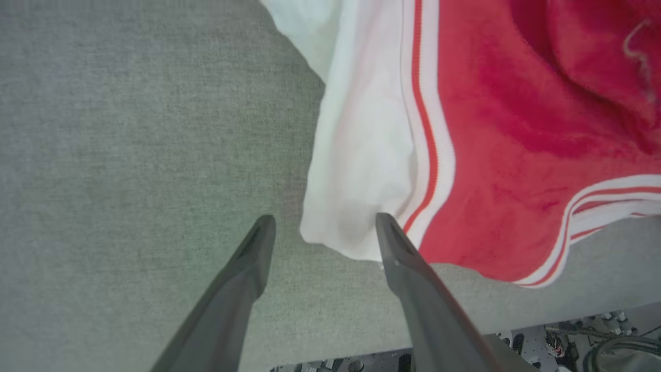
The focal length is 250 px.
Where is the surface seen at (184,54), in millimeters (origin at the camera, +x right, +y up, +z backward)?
(-57, 48, -96)

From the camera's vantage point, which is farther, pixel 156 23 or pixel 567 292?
pixel 567 292

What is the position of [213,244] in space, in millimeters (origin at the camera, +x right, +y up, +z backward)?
(-52, -30, -112)

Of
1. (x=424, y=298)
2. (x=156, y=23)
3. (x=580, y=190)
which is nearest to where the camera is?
(x=424, y=298)

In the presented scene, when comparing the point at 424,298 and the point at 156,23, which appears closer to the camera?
the point at 424,298

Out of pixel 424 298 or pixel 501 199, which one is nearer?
pixel 424 298

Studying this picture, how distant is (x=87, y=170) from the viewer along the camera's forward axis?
3.97 inches

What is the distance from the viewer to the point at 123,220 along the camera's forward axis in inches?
4.16

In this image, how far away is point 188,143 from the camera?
4.02 inches

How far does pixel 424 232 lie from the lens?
123mm

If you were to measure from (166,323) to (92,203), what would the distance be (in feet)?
0.213

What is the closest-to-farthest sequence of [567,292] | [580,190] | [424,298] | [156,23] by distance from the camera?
[424,298], [156,23], [580,190], [567,292]

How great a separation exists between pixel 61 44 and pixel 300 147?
102mm

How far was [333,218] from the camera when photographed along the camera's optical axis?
0.114 metres

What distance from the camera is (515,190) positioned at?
4.70 inches

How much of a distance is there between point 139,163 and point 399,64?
0.370ft

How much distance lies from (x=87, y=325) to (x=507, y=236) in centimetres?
21.0

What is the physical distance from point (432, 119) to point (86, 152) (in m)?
0.146

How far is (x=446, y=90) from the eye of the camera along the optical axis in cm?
10.7

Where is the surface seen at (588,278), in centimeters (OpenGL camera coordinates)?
(17.0, -6.7, -15.7)

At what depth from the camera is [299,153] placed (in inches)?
4.30

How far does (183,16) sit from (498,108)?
13.7cm

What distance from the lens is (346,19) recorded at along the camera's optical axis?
3.45 inches
